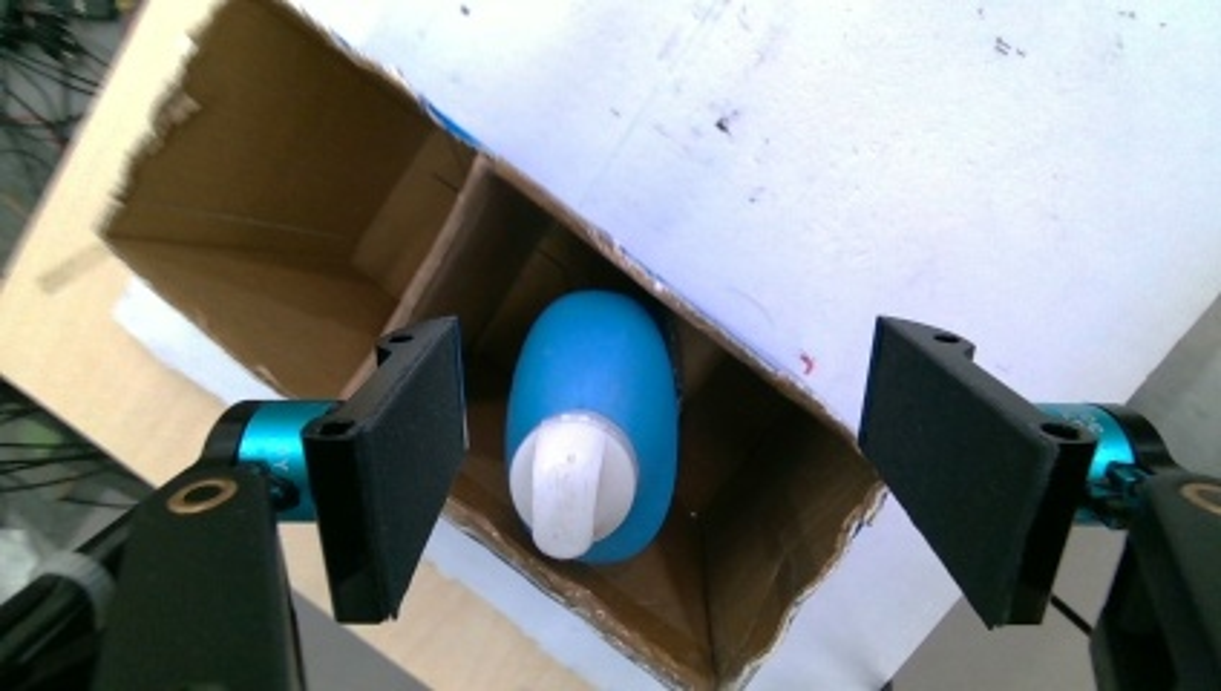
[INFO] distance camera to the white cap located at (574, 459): 15.1 centimeters.
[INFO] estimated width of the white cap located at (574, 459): 3.2 centimeters.
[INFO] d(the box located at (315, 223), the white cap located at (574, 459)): 22.1 centimeters.
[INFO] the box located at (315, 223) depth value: 30.3 centimeters.
